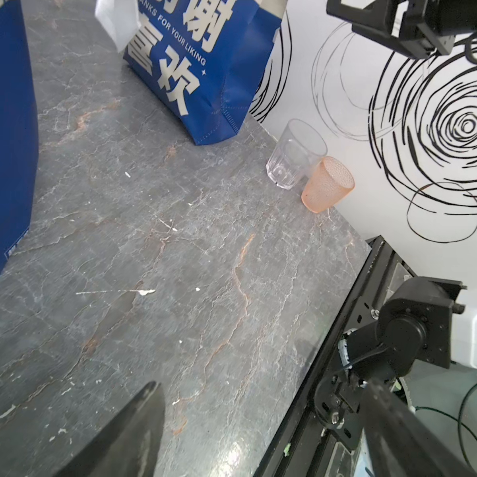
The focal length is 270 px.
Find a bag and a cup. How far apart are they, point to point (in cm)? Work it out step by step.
Bag: pixel (199, 48), depth ~ 35.2 cm
Cup: pixel (332, 181), depth ~ 44.5 cm
Offset across the image ~ 24.7 cm
Depth offset = 44.5 - 35.2 = 9.3 cm
Distance = sqrt(offset across the image**2 + depth offset**2) = sqrt(24.7**2 + 9.3**2) = 26.4 cm
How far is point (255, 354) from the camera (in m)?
0.30
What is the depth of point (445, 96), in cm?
44.5
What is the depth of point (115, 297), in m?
0.26
